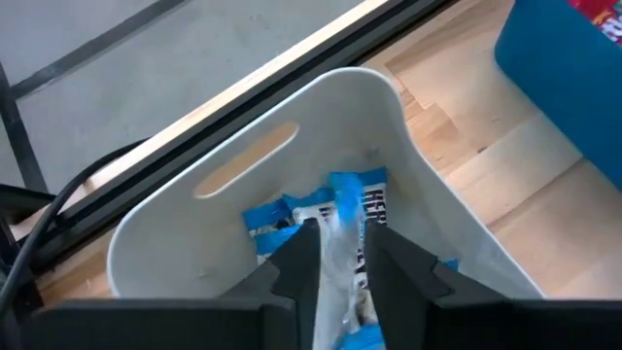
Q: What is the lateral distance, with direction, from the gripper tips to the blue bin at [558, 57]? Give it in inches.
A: 5 inches right
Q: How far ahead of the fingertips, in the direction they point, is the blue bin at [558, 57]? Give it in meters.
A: 0.08 meters
